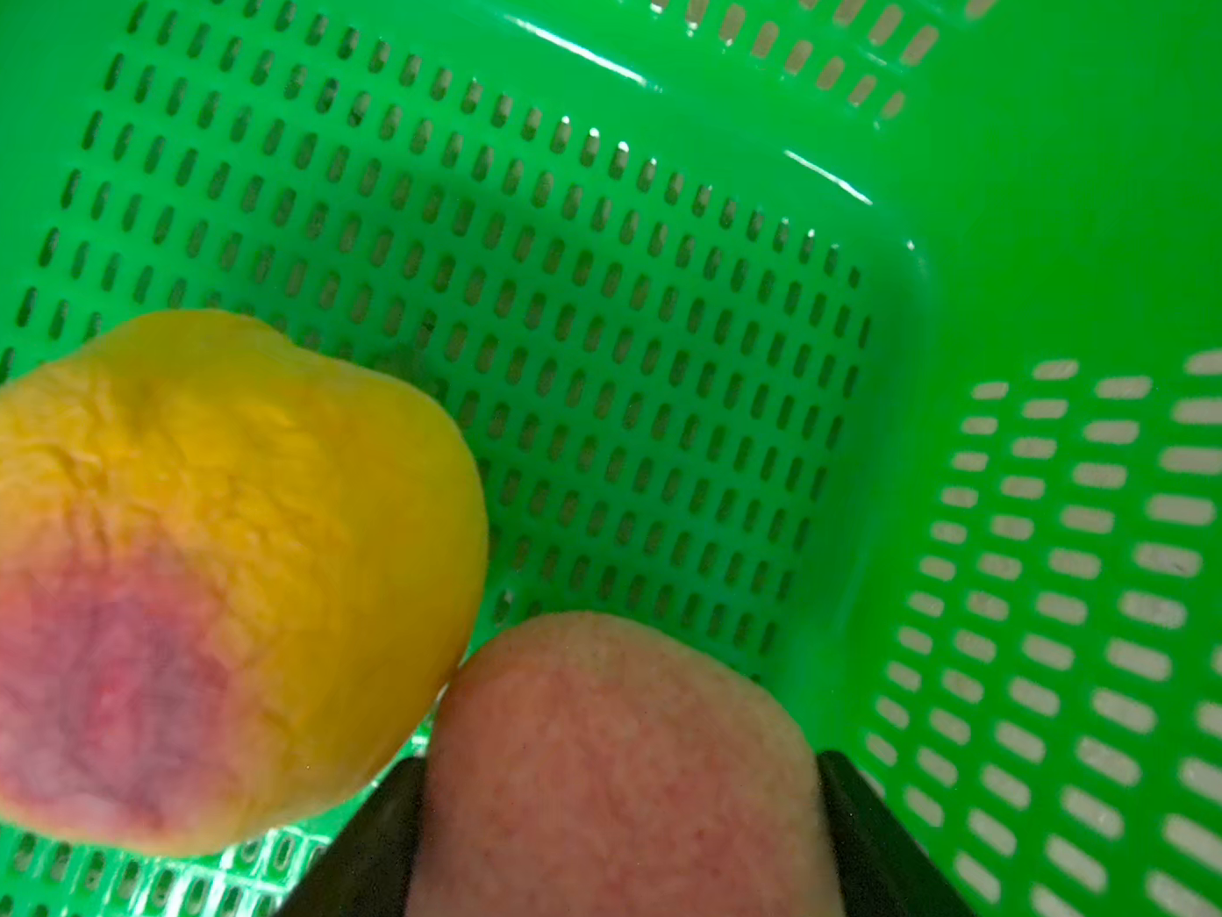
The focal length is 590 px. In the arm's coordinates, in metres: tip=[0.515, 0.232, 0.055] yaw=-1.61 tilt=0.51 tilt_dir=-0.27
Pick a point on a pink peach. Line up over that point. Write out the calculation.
Pink peach: at (626, 796)
Where the gripper would land: (620, 789)
Gap right in the picture ≈ -0.004 m
Gap up in the picture ≈ 0.014 m
Picture right, in the arm's axes = (cos(yaw), sin(yaw)) = (cos(-1.61), sin(-1.61)) = (-0.039, -0.999)
Picture up, in the arm's axes = (-sin(yaw), cos(yaw)) = (0.999, -0.039)
Move = gap right × picture right + gap up × picture up = -0.004 × (-0.039, -0.999) + 0.014 × (0.999, -0.039) = (0.014, 0.003) m
Goal = tip + move = (0.515, 0.232) + (0.014, 0.003) = (0.529, 0.235) m
Length of the move = √(0.014² + 0.003²) = 0.014 m
Already lined up (within 0.02 m)? 0.014 < 0.02, so yes
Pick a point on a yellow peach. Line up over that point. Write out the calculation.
Yellow peach: at (169, 568)
Where the gripper would land: (620, 789)
Gap right in the picture ≈ -0.051 m
Gap up in the picture ≈ 0.038 m
Picture right, in the arm's axes = (cos(yaw), sin(yaw)) = (cos(-1.61), sin(-1.61)) = (-0.039, -0.999)
Picture up, in the arm's axes = (-sin(yaw), cos(yaw)) = (0.999, -0.039)
Move = gap right × picture right + gap up × picture up = -0.051 × (-0.039, -0.999) + 0.038 × (0.999, -0.039) = (0.040, 0.049) m
Goal = tip + move = (0.515, 0.232) + (0.040, 0.049) = (0.555, 0.281) m
Length of the move = √(0.040² + 0.049²) = 0.063 m
Already lined up (within 0.02 m)? 0.063 ≥ 0.02, so no
